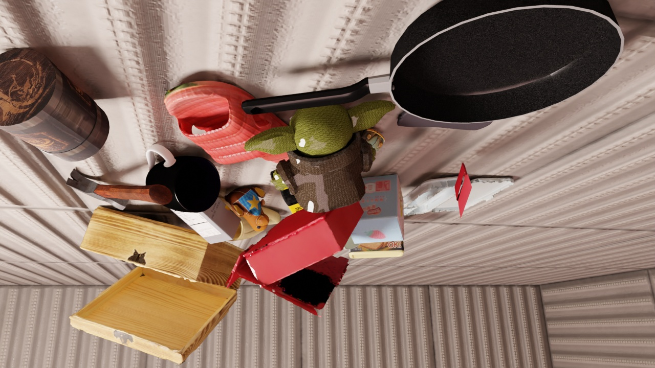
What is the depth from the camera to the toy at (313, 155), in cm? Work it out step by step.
Opposite edges: (244, 144), (382, 144)
Physical size across the view ≈ 17.0 cm
Size in the image = 382 − 244 = 138 px
Focal length ≈ 470 px
Distance = focal length × physical size ÷ size in the image = 470 × 17.0 ÷ 138 = 57.9 cm
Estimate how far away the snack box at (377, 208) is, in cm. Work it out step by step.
Opposite edges: (378, 175), (378, 242)
Physical size across the view ≈ 11.9 cm
Size in the image = 242 − 175 = 67 px
Distance = focal length × physical size ÷ size in the image = 470 × 11.9 ÷ 67 = 83.5 cm
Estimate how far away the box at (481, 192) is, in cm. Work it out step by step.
Opposite edges: (403, 197), (510, 185)
Physical size across the view ≈ 21.3 cm
Size in the image = √((510 − 403)² + (197 − 185)²) = 108 px
Distance = focal length × physical size ÷ size in the image = 470 × 21.3 ÷ 108 = 92.7 cm
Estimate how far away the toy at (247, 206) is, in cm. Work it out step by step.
Opposite edges: (224, 197), (264, 196)
Physical size across the view ≈ 7.5 cm
Size in the image = √((264 − 224)² + (197 − 196)²) = 40 px
Distance = focal length × physical size ÷ size in the image = 470 × 7.5 ÷ 40 = 88.1 cm
